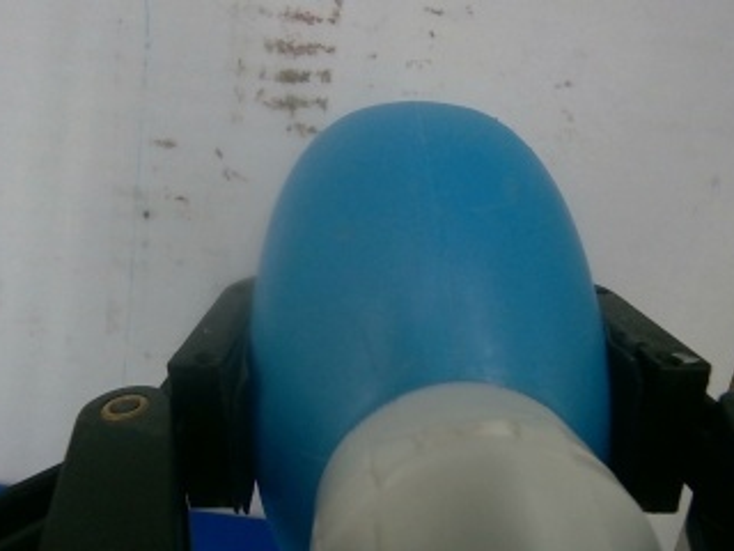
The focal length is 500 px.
How far are point (654, 216) and point (471, 58) from each other? [mm]
=> 113
what's the real distance point (478, 373) to point (122, 464)
[mm]
=> 47
Measured from the camera, is point (83, 97) farther than point (478, 373)?
=> yes
Tell me how far into the scene point (122, 464) sits, measured from the camera. [mm]
=> 59
Work out how far point (5, 288) is from point (83, 97). [mm]
=> 92
Give me the depth of point (186, 297). [mm]
=> 226
Tell me the distance from the viewpoint to point (654, 216). [mm]
=> 233
